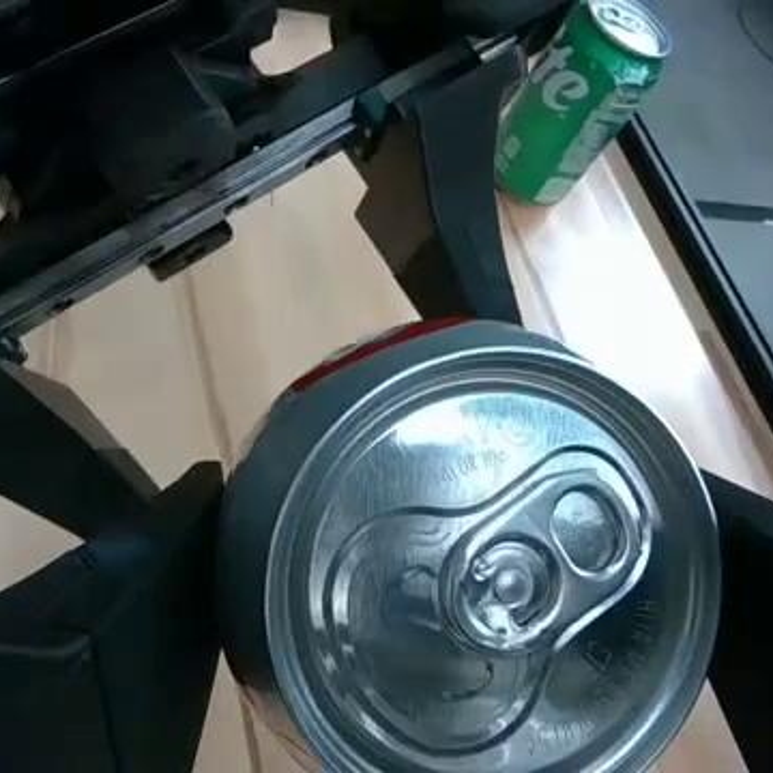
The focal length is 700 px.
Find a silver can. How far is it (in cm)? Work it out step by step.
Position in the image: (467, 582)
Endpoints: (219, 548), (715, 545)
Span in pixels = sqrt((715 - 219)^2 + (548 - 545)^2) = 496 px
Real span ≈ 6.1 cm
Depth = focal length * real span / span in pixels = 700 * 6.1 / 496 = 8.6 cm
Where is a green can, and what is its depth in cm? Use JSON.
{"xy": [595, 71], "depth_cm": 38.1}
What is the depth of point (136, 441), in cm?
29.5
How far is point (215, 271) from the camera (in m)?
0.353
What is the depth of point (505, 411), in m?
0.085
